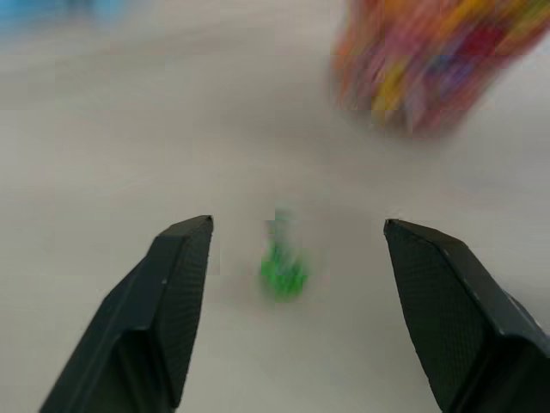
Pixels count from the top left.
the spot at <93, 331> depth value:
0.060 m
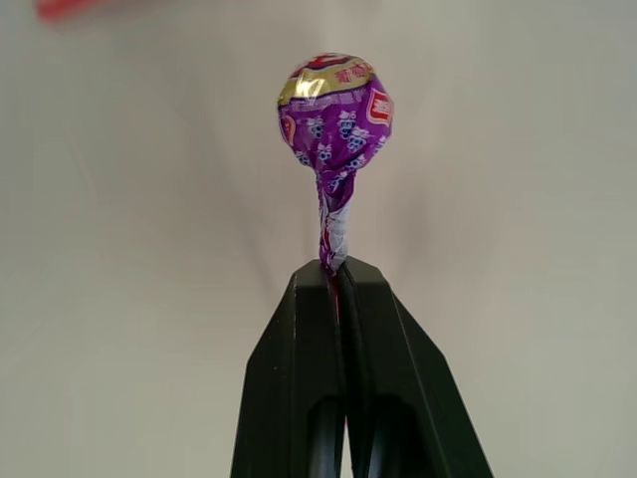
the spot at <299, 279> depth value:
0.082 m
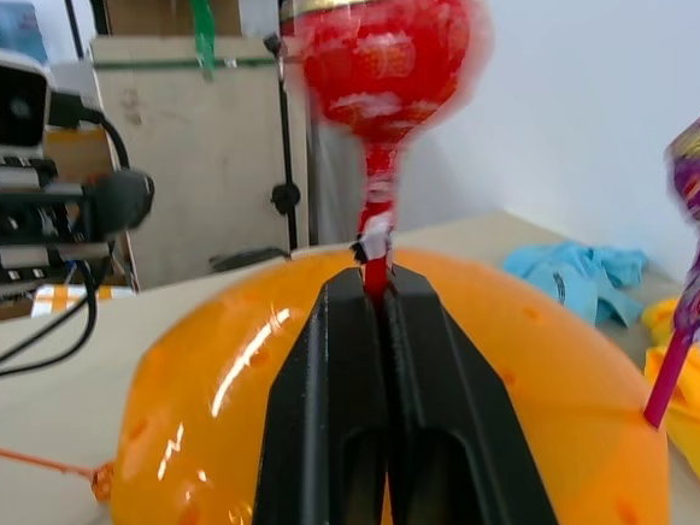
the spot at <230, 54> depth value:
1.013 m
